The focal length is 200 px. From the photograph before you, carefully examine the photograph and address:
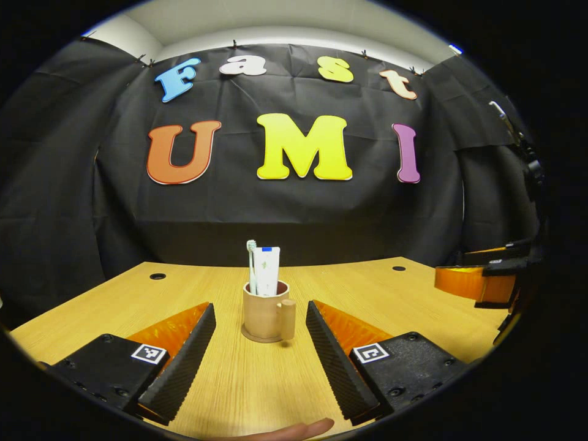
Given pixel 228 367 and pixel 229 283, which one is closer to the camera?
pixel 228 367

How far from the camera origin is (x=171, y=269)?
20.76 inches

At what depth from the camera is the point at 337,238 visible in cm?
68.1

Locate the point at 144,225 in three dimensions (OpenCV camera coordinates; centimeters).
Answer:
(-50.3, 1.5, 52.6)

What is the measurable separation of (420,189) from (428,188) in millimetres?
53

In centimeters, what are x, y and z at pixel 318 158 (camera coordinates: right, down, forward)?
(8.9, -24.2, 64.5)

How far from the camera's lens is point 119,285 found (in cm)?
33.1

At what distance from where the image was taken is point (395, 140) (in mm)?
690

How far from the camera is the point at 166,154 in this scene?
1.781 ft

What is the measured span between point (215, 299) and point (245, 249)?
26.5 cm

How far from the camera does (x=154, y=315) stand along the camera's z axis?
26.0 centimetres

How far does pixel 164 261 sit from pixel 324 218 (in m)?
0.592

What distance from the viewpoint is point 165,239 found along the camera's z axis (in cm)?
55.9

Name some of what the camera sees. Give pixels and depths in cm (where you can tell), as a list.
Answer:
- white toothpaste tube (267, 271): 30.8 cm
- wooden desktop (242, 380)
- round coaster (261, 340): 25.2 cm

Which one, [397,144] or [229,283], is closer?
[229,283]

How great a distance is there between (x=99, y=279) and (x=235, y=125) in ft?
2.679

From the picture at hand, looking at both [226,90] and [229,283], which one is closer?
[229,283]

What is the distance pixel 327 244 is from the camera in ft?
2.223
